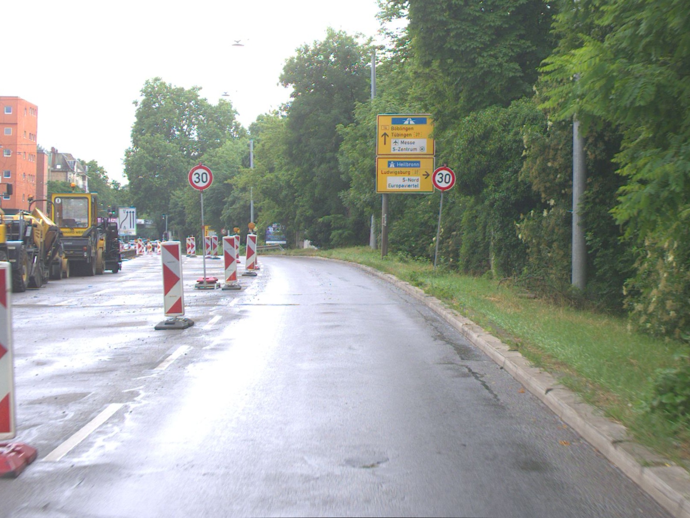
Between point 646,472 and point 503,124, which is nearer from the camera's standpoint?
point 646,472

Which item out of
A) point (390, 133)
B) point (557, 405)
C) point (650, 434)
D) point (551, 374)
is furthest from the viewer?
point (390, 133)

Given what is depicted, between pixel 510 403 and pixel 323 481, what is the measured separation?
381 centimetres

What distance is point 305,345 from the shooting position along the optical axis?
1782cm

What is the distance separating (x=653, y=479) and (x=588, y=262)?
931 inches

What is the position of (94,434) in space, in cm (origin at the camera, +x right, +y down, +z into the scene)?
(-176, 122, 1040)

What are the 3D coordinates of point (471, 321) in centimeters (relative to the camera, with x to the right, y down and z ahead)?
(180, 88, 2094)

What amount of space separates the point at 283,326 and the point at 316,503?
508 inches

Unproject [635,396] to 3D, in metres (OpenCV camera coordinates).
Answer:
(2.21, 1.04, 11.23)

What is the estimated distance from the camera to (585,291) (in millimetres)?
31167

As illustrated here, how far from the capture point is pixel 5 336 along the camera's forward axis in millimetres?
9081

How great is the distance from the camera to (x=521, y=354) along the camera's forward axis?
15.5 m

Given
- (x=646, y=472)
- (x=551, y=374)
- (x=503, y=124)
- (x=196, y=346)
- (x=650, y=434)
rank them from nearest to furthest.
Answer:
(x=646, y=472) → (x=650, y=434) → (x=551, y=374) → (x=196, y=346) → (x=503, y=124)

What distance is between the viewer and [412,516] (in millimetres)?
7541

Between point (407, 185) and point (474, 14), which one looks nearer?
point (474, 14)

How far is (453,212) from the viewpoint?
54.5 metres

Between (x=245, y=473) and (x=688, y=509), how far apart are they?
8.85ft

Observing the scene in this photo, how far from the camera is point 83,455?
951 centimetres

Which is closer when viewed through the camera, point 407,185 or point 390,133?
point 407,185

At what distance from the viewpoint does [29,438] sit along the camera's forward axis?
360 inches

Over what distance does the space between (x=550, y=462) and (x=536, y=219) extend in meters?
23.7

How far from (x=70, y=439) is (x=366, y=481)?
2.10 meters

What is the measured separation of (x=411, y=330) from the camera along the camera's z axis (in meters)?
20.1
